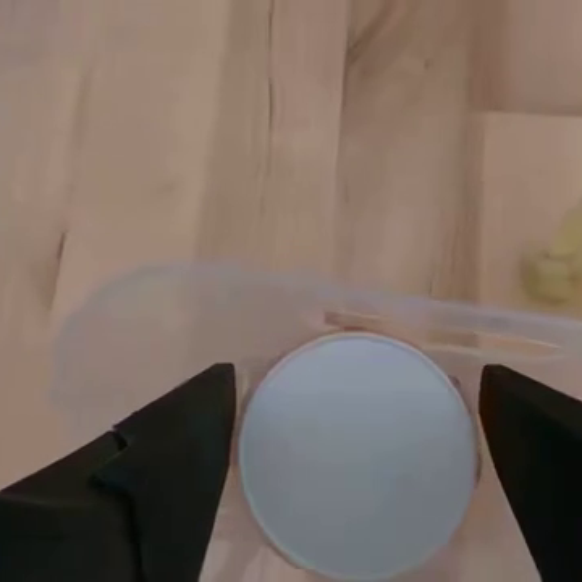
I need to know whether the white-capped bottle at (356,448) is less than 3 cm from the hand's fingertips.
yes
